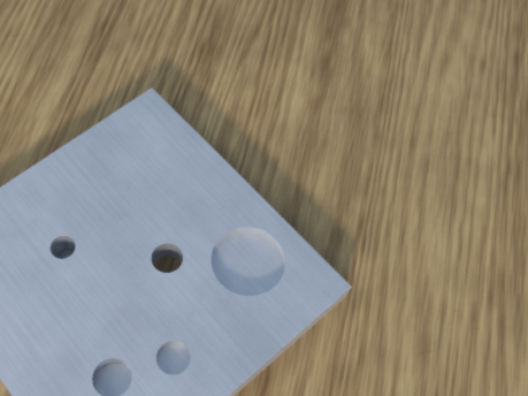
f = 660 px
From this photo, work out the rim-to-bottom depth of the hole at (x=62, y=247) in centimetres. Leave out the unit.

1.9

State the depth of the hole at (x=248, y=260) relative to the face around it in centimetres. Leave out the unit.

0.7

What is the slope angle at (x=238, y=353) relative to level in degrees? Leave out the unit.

0

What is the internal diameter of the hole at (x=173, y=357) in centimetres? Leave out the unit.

1.9

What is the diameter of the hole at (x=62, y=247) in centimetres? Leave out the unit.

1.5

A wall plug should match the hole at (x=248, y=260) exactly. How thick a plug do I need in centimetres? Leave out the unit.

4.5

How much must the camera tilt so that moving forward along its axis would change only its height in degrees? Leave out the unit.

29

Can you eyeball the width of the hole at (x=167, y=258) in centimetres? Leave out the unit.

1.9

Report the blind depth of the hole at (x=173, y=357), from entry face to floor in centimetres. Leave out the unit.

0.9

